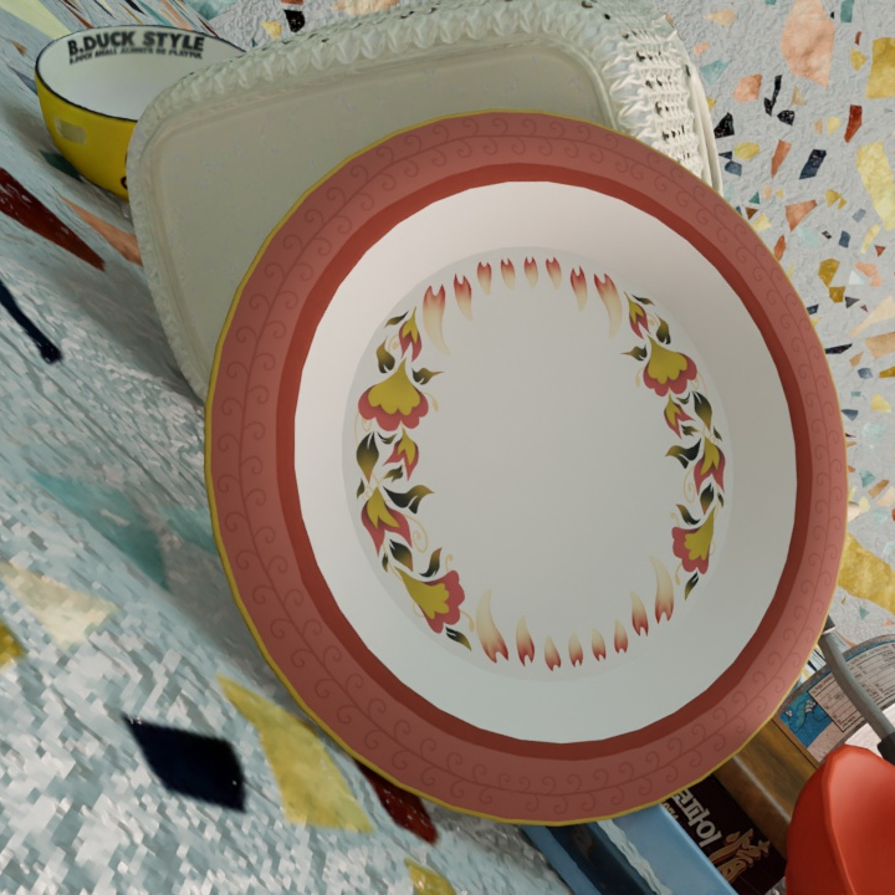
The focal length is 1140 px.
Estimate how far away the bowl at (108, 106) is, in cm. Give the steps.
Edge pixels: (212, 36), (93, 184)
Physical size ~ 10.2 cm
Apparent size = sqrt((212 - 93)**2 + (184 - 36)**2) = 190 px
Distance from the camera = focal length * physical size / apparent size = 1140 * 10.2 / 190 = 61.2 cm
